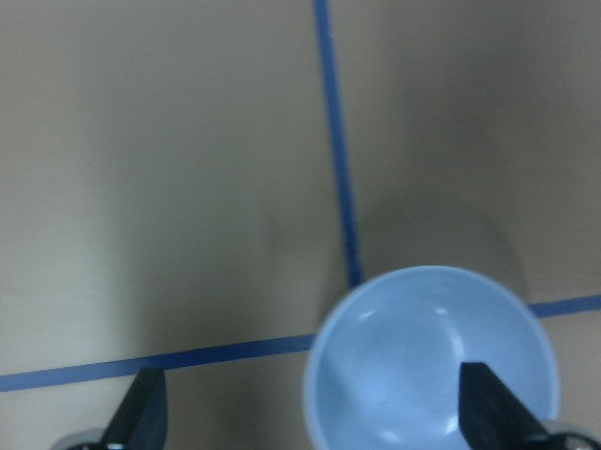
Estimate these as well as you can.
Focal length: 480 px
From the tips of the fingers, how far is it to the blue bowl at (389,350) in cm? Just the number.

19.6

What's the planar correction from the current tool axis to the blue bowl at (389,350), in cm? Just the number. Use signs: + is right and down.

(6.9, 6.6)

